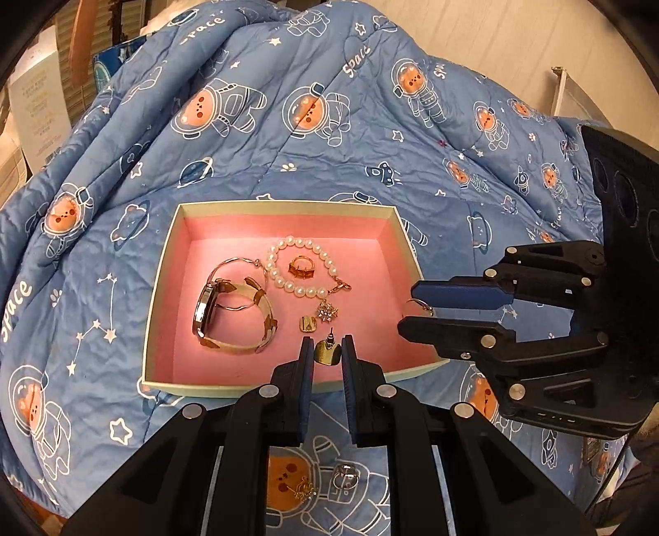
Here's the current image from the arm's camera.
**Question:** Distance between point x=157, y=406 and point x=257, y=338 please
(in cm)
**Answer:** approx. 9.9 cm

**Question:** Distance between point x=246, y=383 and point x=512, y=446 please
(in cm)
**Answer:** approx. 16.8 cm

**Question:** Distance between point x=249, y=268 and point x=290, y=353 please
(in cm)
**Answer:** approx. 8.3 cm

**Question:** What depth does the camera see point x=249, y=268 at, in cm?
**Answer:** approx. 21.7 cm

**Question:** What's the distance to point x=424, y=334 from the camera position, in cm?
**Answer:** approx. 11.9 cm

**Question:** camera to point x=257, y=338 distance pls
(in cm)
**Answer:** approx. 18.6 cm

